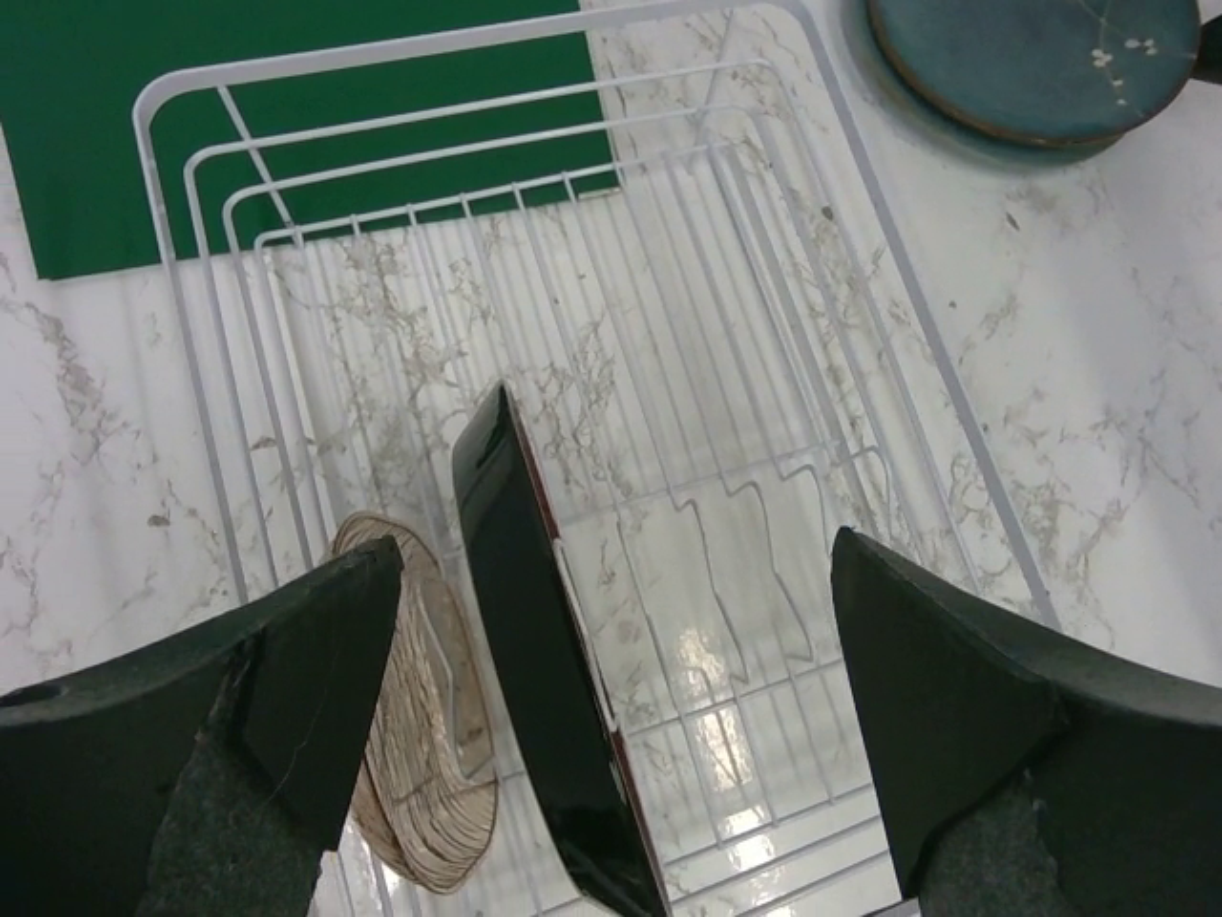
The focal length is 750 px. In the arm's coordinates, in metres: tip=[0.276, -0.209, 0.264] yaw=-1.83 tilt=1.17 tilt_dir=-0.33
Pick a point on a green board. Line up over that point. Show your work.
Green board: at (79, 58)
Where the gripper would land: (543, 631)
Offset right in the image: about -0.252 m
Offset up in the image: about 0.286 m
Image right, in the arm's axes = (cos(yaw), sin(yaw)) = (cos(-1.83), sin(-1.83)) = (-0.256, -0.967)
Image up, in the arm's axes = (-sin(yaw), cos(yaw)) = (0.967, -0.256)
Move = offset right * image right + offset up * image up = -0.252 * (-0.256, -0.967) + 0.286 * (0.967, -0.256) = (0.341, 0.170) m
Goal = tip + move = (0.276, -0.209) + (0.341, 0.170) = (0.617, -0.039) m
Distance to move = sqrt(0.341^2 + 0.170^2) = 0.381 m
Lined up before moving (within 0.02 m)? 0.381 >= 0.02, so no
